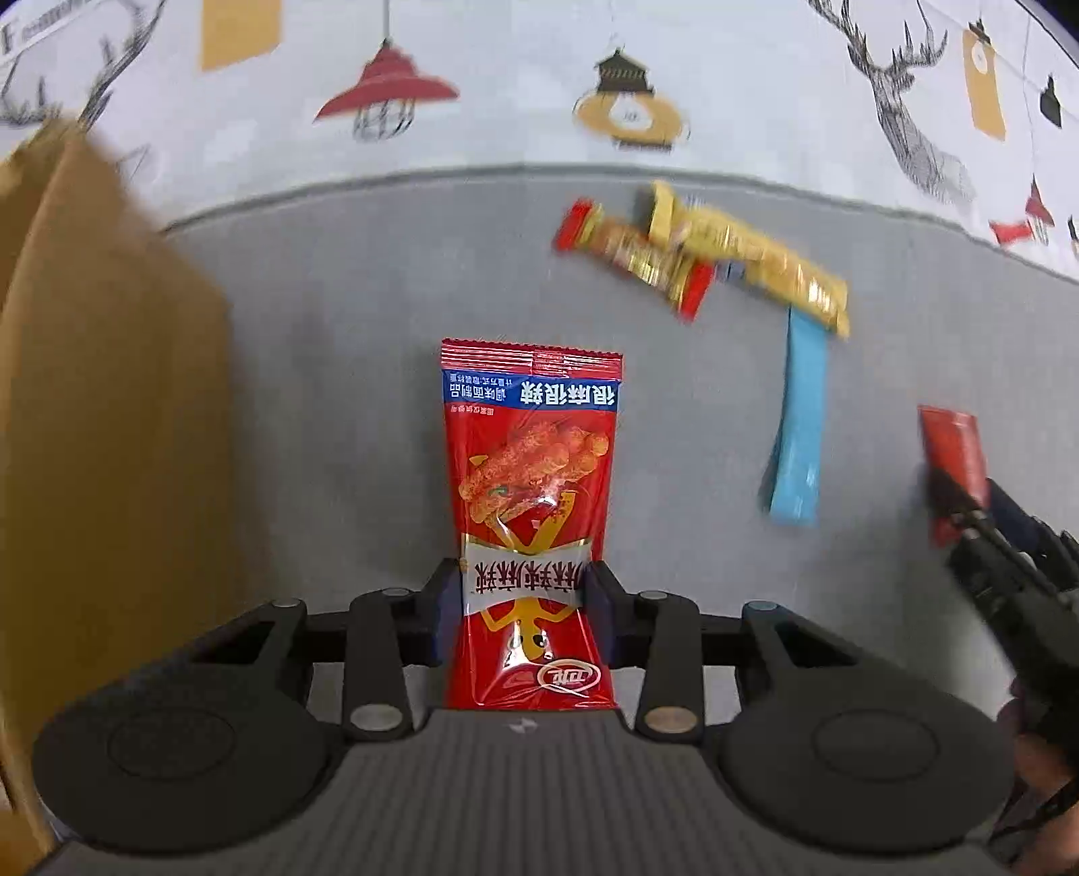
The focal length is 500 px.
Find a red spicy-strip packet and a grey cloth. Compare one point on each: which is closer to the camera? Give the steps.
Red spicy-strip packet: pixel (533, 486), depth ≈ 15.4 cm
Grey cloth: pixel (351, 378), depth ≈ 19.4 cm
Depths: 15.4 < 19.4
Closer: red spicy-strip packet
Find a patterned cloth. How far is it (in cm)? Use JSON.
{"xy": [513, 102], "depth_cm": 22.3}
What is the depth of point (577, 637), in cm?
14.4
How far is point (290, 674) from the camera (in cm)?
7.1
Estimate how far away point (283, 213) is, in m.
0.209
